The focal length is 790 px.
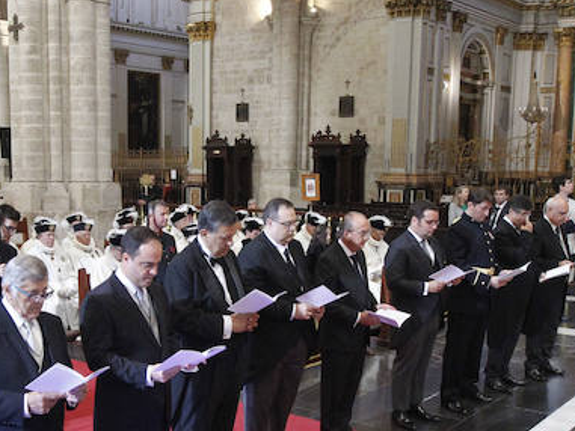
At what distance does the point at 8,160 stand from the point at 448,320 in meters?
19.3

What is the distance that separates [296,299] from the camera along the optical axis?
5.28 meters

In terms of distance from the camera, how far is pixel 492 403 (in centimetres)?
737

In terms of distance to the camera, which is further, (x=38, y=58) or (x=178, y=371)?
(x=38, y=58)

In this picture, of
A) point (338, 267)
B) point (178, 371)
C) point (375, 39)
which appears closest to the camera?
point (178, 371)

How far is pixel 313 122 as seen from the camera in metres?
21.4

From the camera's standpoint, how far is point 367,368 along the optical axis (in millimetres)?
8433

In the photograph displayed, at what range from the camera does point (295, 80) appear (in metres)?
21.0

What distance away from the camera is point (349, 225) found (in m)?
5.68

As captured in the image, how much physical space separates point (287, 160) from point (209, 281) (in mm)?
16433

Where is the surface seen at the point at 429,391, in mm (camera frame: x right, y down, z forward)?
(1366, 1721, 7751)

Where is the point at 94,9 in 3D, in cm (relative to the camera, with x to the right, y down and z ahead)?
(-328, -347, 1336)

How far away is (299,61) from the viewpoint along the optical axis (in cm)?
2109

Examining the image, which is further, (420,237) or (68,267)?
(68,267)

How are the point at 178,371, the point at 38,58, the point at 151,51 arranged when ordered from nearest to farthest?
the point at 178,371 → the point at 38,58 → the point at 151,51

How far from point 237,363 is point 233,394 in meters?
0.19

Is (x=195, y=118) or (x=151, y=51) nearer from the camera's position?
(x=195, y=118)

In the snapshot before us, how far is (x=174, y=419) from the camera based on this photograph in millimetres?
4516

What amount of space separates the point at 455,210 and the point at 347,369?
38.3ft

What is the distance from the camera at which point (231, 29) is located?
22107mm

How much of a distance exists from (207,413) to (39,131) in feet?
32.2

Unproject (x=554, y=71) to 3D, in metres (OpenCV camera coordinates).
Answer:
(8.88, -4.77, 28.51)

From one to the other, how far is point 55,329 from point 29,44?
34.8 feet
